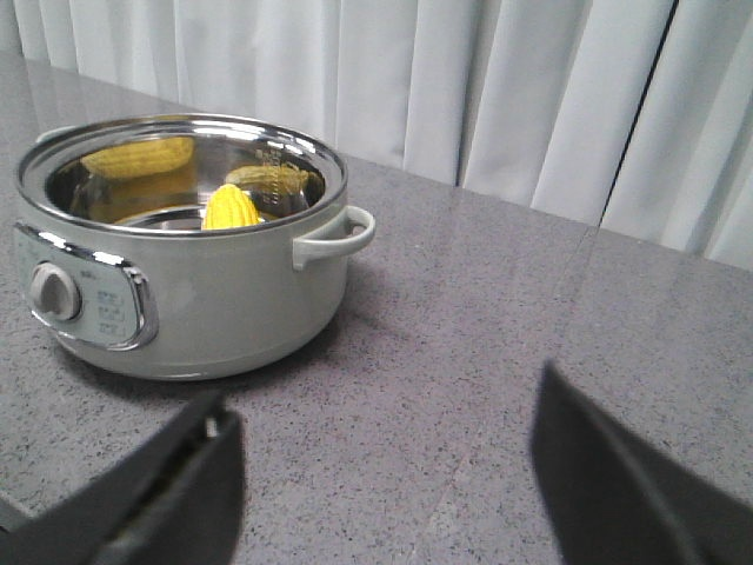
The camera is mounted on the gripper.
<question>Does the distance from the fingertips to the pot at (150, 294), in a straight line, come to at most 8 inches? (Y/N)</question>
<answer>N</answer>
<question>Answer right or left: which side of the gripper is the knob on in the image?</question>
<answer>Left</answer>
